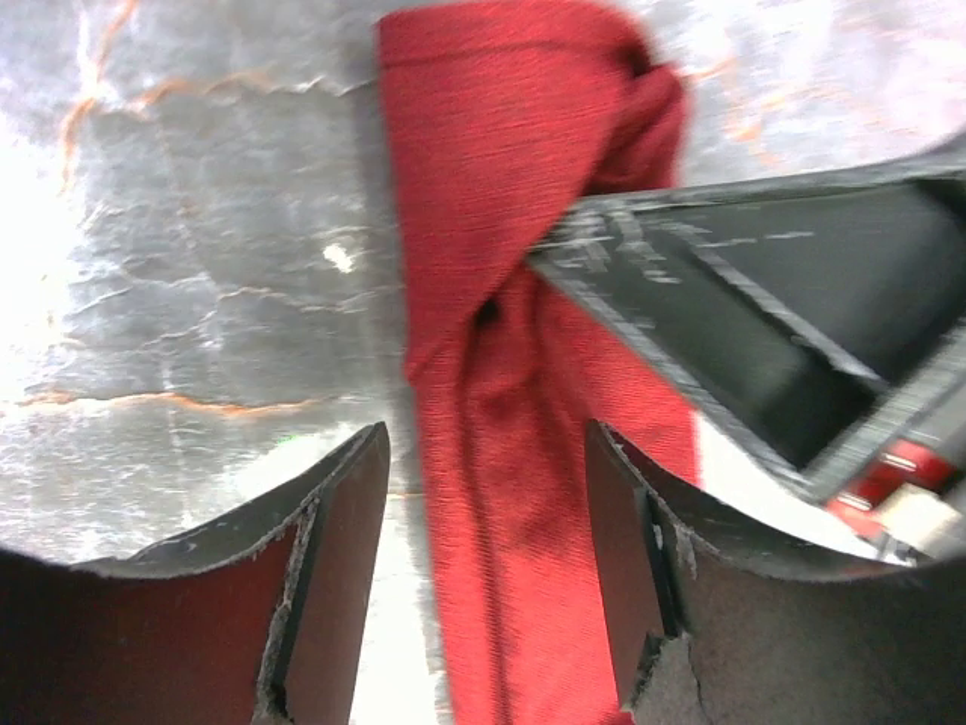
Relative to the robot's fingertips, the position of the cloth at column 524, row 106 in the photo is higher.
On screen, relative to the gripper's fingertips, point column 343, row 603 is lower.
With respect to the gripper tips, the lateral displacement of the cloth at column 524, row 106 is 0.9 centimeters right.
